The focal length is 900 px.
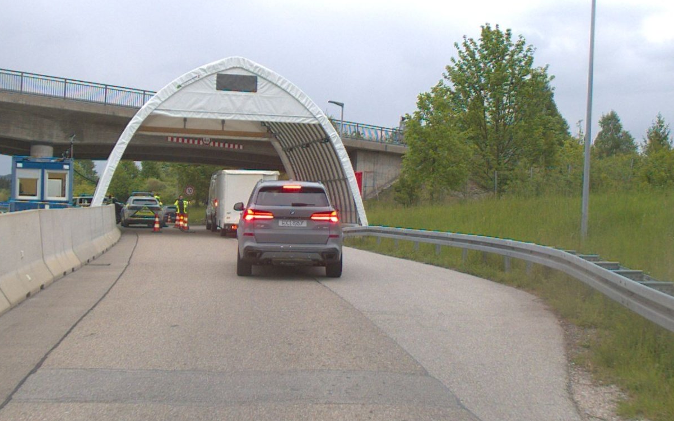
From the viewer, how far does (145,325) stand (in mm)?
10382

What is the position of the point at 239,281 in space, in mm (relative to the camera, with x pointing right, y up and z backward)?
(-1740, -1200, -16066)

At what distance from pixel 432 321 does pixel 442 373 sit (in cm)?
326

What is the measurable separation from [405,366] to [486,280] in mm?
9153

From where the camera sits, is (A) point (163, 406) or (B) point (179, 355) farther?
(B) point (179, 355)

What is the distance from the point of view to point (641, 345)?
8.87m

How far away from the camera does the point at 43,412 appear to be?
635 centimetres

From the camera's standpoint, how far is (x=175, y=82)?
34.4 m

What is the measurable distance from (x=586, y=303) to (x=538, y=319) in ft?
4.20

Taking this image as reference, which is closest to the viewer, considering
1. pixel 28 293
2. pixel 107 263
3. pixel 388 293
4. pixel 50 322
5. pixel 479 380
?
pixel 479 380

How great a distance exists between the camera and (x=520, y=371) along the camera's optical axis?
8271 millimetres

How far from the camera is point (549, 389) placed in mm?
7563

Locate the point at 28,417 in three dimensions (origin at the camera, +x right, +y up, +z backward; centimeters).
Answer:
(-214, -137, -622)

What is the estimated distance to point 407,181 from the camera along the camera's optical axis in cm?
5635

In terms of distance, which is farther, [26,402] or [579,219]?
[579,219]

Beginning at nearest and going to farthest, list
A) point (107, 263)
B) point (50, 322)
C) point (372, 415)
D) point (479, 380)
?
point (372, 415)
point (479, 380)
point (50, 322)
point (107, 263)

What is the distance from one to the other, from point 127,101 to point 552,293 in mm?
41682

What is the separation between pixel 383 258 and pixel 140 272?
7891 mm

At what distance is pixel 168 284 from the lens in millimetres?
15336

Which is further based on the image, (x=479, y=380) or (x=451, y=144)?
(x=451, y=144)

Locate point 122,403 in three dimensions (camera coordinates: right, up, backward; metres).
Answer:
(-1.60, -1.37, -6.70)

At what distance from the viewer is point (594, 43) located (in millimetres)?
21072

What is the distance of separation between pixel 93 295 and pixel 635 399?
862 cm
